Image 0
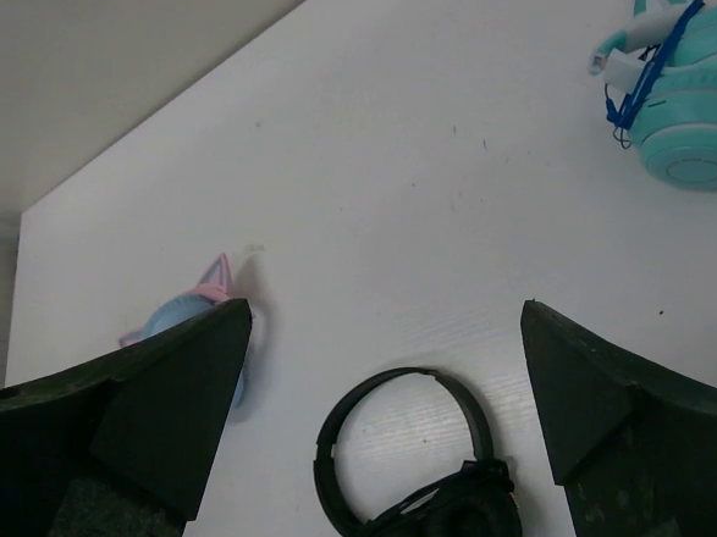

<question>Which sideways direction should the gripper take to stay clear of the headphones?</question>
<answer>Left.</answer>
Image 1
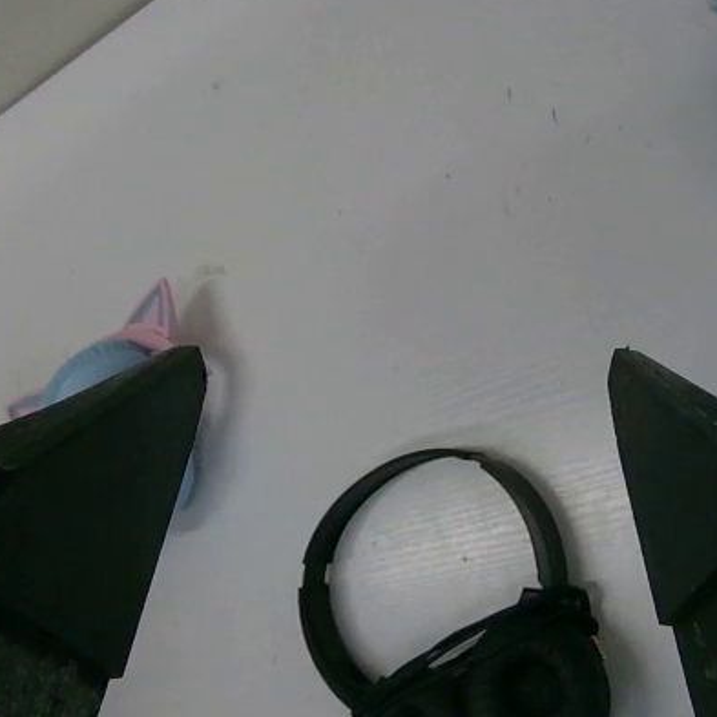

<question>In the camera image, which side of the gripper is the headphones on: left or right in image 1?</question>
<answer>Right.</answer>
